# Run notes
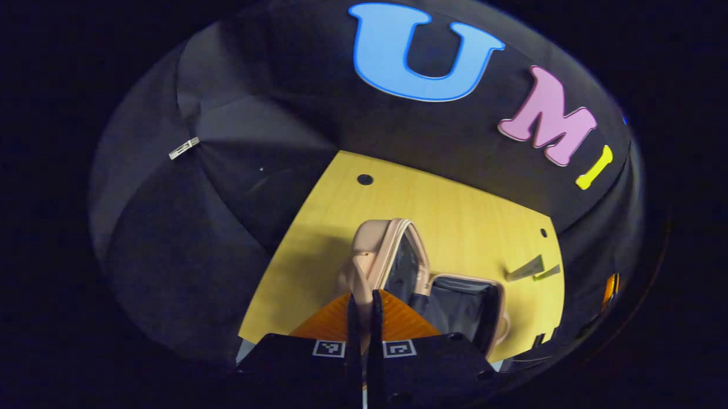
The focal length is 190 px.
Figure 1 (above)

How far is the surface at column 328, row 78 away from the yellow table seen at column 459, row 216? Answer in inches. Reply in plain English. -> Roughly 24.0 inches.
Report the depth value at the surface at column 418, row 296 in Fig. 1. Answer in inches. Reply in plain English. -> Roughly 13.3 inches.
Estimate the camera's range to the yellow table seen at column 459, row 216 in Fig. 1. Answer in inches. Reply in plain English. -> About 22.3 inches.
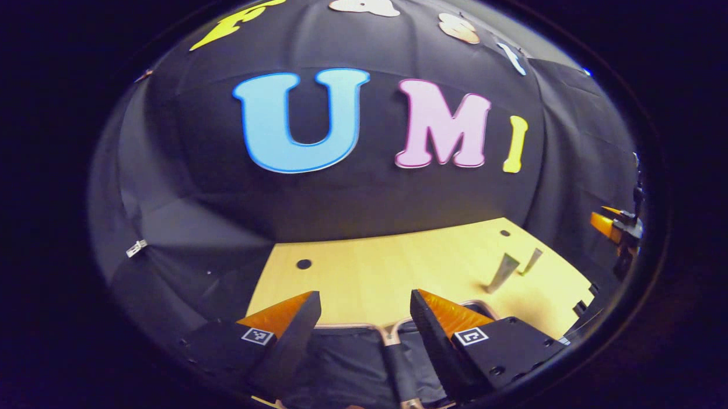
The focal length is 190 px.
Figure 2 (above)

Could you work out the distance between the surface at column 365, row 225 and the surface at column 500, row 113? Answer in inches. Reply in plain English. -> My estimate is 28.8 inches.
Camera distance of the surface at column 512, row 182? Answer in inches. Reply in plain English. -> Its depth is about 26.6 inches.
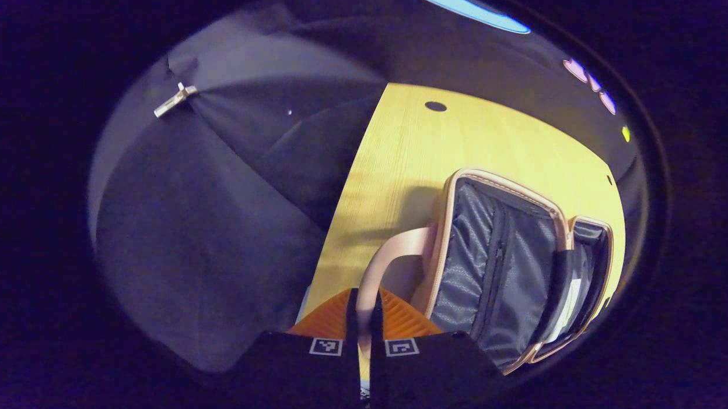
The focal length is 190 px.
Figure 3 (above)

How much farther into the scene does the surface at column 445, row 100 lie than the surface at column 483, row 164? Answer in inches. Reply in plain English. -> 3.3 inches, approximately.
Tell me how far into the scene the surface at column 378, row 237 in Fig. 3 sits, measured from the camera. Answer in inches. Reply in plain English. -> Maybe 9.2 inches.
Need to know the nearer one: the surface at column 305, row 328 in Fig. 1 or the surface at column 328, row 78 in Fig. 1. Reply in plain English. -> Should be the surface at column 305, row 328 in Fig. 1.
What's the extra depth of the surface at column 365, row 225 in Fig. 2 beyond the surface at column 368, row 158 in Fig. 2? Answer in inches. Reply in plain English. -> Around 5.4 inches, I think.
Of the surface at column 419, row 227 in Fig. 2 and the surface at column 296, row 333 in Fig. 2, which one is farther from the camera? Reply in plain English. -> That's the surface at column 419, row 227 in Fig. 2.
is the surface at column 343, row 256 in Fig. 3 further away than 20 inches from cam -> No.
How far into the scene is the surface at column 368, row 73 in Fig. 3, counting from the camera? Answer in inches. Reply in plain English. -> I'd say 14.0 inches.
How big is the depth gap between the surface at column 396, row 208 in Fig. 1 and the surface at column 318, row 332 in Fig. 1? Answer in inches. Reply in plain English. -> Roughly 19.0 inches farther from the camera.
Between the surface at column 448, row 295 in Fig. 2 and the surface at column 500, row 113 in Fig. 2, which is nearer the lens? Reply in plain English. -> The surface at column 448, row 295 in Fig. 2 is in front.
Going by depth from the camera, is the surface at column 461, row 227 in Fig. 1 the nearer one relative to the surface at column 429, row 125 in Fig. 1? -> No.
